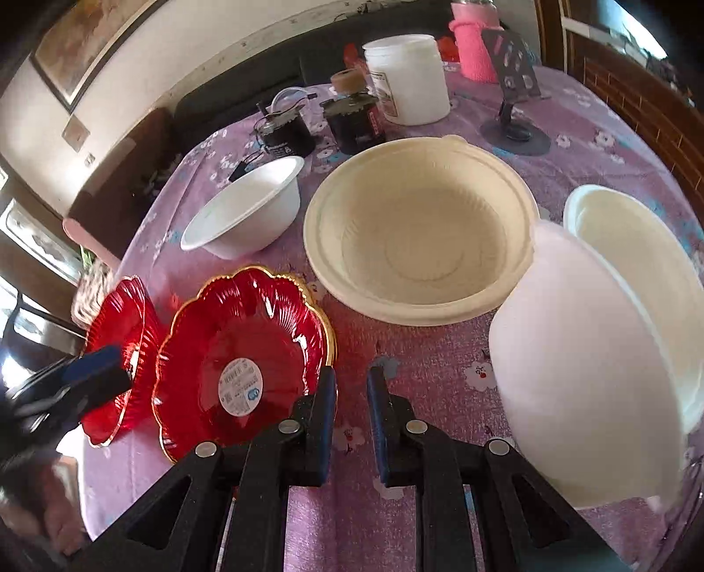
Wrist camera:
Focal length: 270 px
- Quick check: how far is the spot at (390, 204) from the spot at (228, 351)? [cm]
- Approx. 17.4 cm
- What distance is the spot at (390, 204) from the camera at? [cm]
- Approx. 20.8 cm
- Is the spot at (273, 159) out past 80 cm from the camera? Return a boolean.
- False
